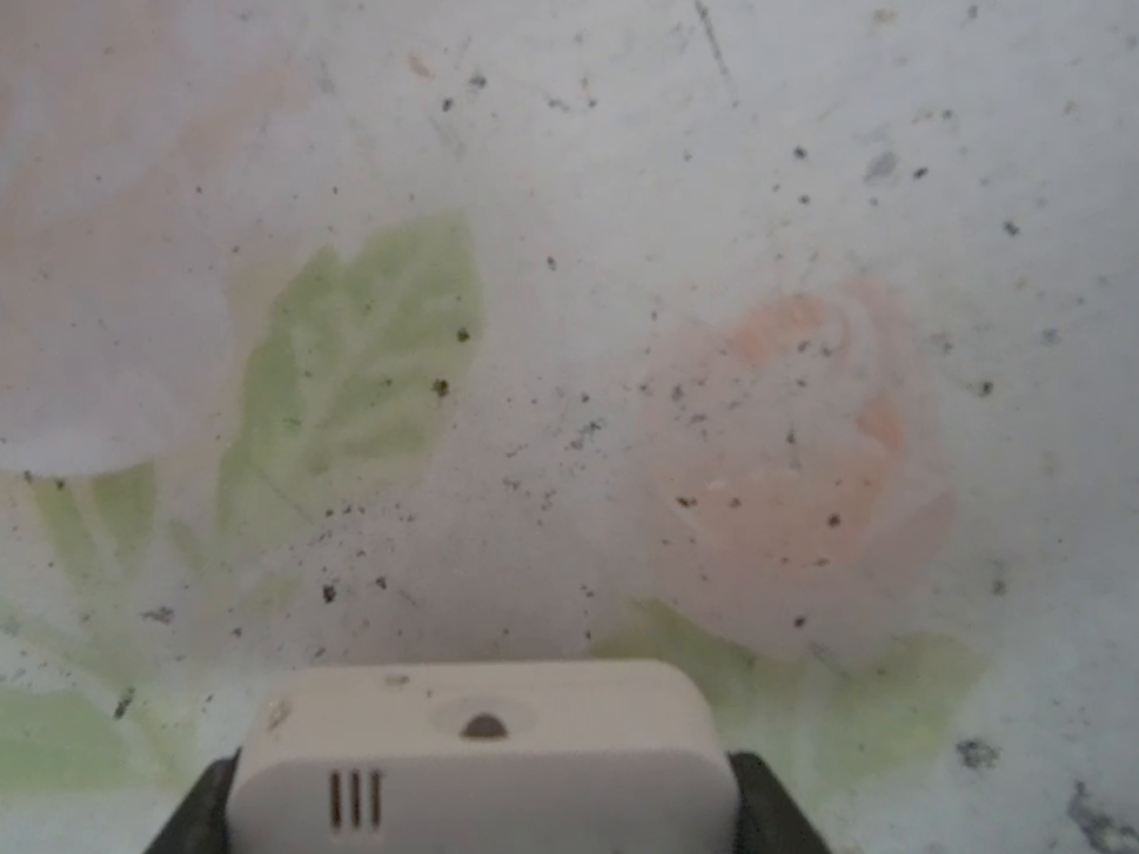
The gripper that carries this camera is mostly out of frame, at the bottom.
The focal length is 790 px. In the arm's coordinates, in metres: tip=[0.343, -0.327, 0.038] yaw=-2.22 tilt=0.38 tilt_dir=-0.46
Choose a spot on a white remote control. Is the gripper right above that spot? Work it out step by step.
White remote control: at (476, 851)
Spot straight below the gripper: (480, 815)
Offset right in the image ≈ 0.000 m
Offset up in the image ≈ 0.006 m (measured in the arm's xy plane; from this camera angle, the point appears below the landing spot)
Image right, in the arm's axes = (cos(yaw), sin(yaw)) = (cos(-2.22), sin(-2.22)) = (-0.605, -0.797)
Image up, in the arm's axes = (-sin(yaw), cos(yaw)) = (0.797, -0.605)
Move = offset right × image right + offset up × image up = 0.000 × (-0.605, -0.797) + 0.006 × (0.797, -0.605) = (0.005, -0.004) m
Goal = tip + move = (0.343, -0.327) + (0.005, -0.004) = (0.348, -0.331) m
Length of the move = √(0.005² + (-0.004)²) = 0.006 m
Lined up (within 0.02 m)? 0.006 < 0.02, so yes
